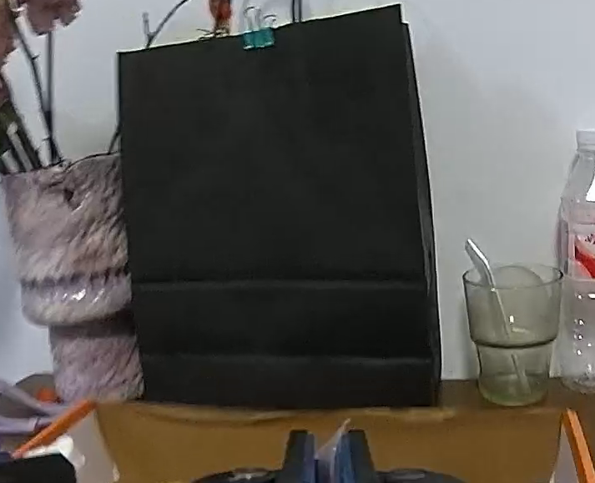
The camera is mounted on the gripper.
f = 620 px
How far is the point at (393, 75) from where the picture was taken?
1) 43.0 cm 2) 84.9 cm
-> 1
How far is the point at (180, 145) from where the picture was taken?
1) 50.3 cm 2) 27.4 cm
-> 1
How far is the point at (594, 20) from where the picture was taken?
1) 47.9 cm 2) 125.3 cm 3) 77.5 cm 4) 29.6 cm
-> 1
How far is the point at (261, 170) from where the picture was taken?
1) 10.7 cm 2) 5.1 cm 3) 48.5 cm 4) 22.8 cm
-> 3
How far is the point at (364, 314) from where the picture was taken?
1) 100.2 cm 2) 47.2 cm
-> 2
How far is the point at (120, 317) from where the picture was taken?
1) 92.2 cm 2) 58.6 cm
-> 2
